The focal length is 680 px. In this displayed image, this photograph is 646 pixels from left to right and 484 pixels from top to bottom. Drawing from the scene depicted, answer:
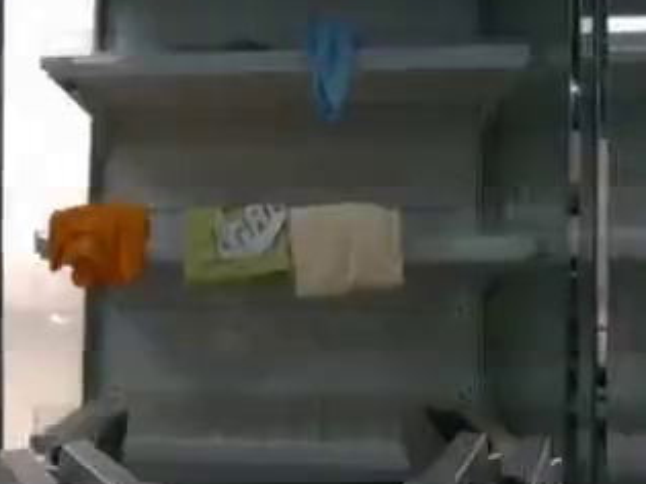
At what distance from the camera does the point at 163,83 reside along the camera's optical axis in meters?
1.306

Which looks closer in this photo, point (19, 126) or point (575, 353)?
point (575, 353)

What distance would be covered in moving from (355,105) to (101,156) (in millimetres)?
623

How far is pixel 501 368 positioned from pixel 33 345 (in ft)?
4.051

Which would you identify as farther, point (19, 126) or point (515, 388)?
point (19, 126)

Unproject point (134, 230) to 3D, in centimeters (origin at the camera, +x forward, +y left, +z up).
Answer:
(121.1, 34.4, 2.1)

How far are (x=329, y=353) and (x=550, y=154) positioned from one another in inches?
26.23

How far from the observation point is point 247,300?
1579mm

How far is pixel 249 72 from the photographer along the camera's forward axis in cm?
125.8

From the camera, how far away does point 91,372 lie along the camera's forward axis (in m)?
1.573

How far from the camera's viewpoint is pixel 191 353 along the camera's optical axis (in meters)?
1.575

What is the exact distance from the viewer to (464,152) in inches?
63.65

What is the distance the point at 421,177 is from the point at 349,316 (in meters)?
0.363

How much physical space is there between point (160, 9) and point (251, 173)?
1.527 feet

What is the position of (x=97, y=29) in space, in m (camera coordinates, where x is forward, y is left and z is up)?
(1.657, 0.559, 0.523)

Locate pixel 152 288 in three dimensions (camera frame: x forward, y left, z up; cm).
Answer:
(158.0, 40.6, -10.9)

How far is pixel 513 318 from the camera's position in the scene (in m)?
1.363

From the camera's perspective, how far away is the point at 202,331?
157.7 centimetres

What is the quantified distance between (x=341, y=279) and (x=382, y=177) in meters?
0.488

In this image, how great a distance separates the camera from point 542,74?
1236mm

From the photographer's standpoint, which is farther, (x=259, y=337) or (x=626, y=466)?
(x=259, y=337)
